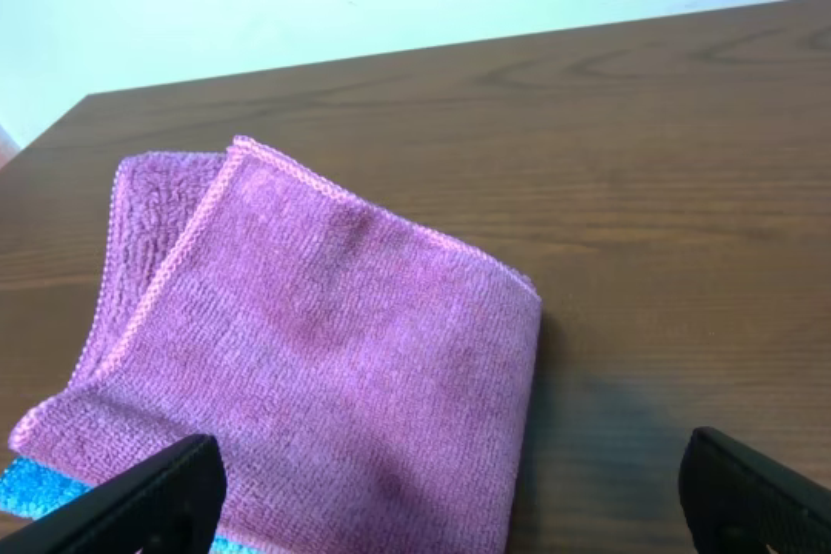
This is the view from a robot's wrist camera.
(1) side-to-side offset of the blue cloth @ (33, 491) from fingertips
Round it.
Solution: That's 14 cm left.
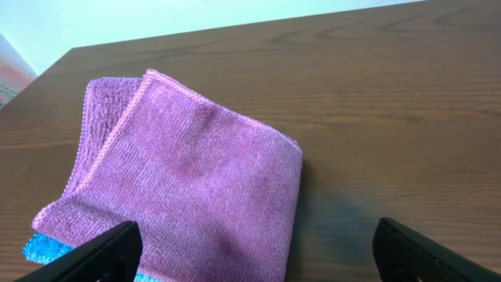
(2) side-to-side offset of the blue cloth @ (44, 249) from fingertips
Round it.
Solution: That's 14 cm left.
